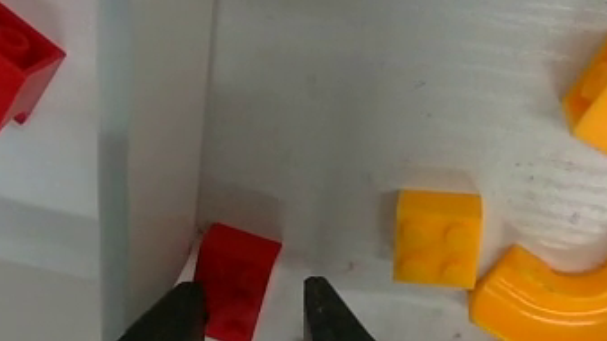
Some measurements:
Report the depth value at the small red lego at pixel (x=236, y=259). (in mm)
146 millimeters
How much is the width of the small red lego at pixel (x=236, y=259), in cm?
1.5 centimeters
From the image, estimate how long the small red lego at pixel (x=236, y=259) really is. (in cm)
2.4 centimeters
